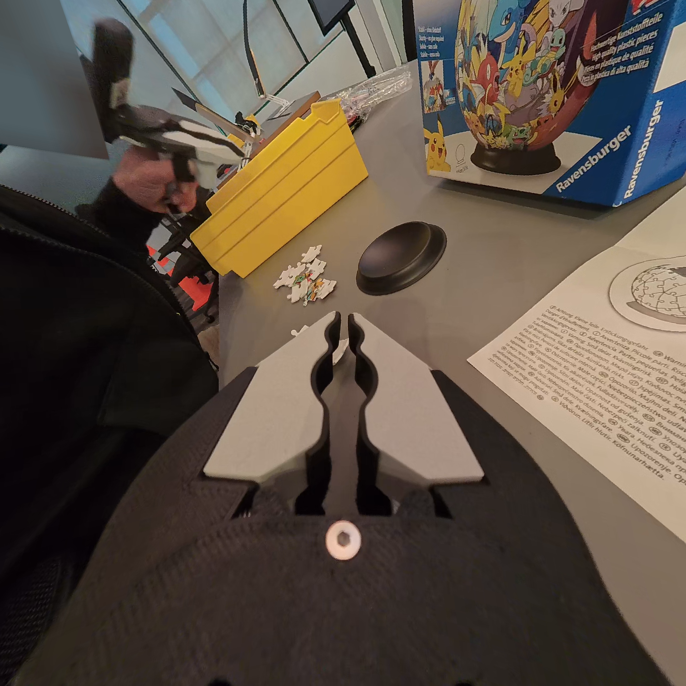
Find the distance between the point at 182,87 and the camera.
~3768mm

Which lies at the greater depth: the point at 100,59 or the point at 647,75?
the point at 100,59

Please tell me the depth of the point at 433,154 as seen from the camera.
~286mm

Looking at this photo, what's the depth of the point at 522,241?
~204mm

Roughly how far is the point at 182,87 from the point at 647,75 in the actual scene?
~5351mm

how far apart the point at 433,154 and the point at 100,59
~379mm

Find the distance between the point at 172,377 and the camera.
~283mm

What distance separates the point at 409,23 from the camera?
~1112mm

